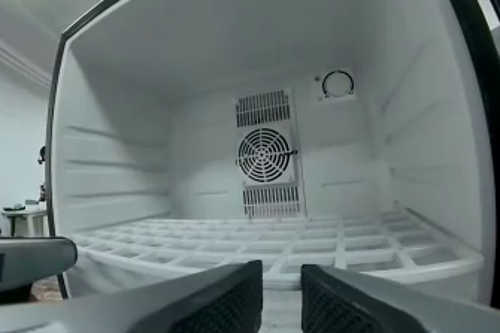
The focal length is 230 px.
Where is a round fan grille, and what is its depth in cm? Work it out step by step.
Pixel: (263, 151)
Edges: (264, 129), (264, 182)
Size in the image = 182 - 129 = 53 px
Actual size ≈ 8.1 cm
Distance from the camera = focal length × actual size / size in the image = 230 × 8.1 / 53 = 35.2 cm
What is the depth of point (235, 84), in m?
0.355
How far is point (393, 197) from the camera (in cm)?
26.9
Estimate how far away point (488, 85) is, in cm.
8.7
